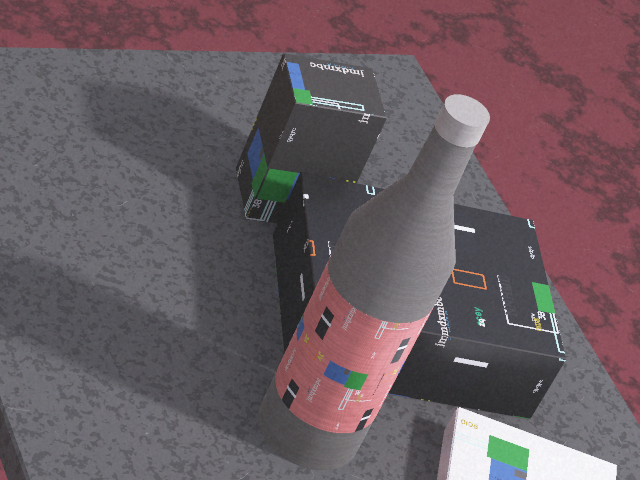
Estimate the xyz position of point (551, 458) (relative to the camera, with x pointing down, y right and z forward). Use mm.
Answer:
(157, 167, 1451)

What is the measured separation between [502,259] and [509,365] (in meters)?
0.098

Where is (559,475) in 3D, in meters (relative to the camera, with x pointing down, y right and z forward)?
(0.168, 0.171, 1.441)

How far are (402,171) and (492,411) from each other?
26.7 cm

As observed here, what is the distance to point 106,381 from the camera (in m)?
1.395

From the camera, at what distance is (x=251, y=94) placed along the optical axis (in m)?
1.693

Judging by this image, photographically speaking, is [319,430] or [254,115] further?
[254,115]

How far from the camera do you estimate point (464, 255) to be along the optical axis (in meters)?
1.519

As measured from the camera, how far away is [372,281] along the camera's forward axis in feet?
4.228

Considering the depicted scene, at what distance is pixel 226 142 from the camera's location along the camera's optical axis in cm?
163.5

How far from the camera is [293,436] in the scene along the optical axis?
1.385 meters

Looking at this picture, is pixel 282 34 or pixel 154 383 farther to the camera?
pixel 282 34

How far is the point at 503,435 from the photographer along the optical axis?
4.762ft

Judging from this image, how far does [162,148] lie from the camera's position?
160.1cm

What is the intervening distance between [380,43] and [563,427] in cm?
209.2

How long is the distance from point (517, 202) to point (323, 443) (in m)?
2.000

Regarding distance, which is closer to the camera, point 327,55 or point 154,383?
point 154,383

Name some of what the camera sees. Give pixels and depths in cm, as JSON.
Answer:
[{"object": "box", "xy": [308, 131], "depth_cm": 151.8}]
